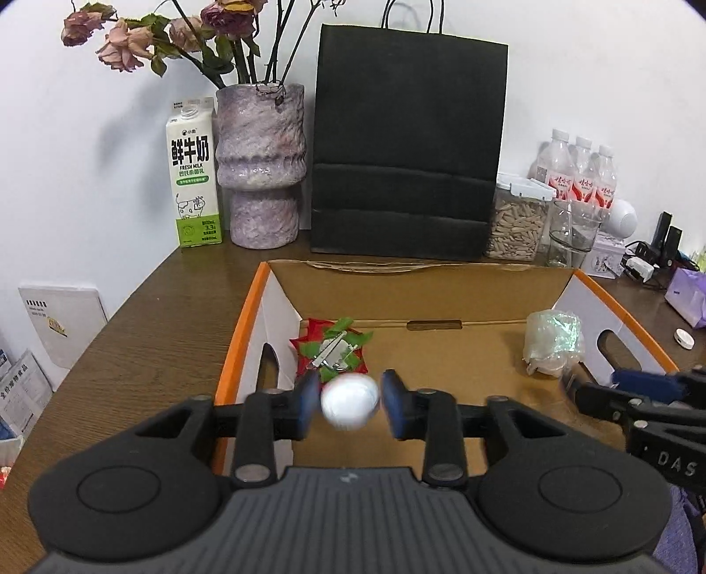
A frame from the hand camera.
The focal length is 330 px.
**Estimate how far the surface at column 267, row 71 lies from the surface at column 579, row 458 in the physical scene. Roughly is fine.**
Looks like 46 cm.

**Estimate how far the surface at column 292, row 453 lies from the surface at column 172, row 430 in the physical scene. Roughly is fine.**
Looks like 14 cm.

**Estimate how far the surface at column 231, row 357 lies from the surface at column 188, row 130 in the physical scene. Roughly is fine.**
Looks like 39 cm.

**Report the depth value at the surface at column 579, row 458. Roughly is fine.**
I'd estimate 5 cm.

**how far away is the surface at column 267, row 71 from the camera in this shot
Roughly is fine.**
Roughly 34 cm.

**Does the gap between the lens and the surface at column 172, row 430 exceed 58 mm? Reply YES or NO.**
YES

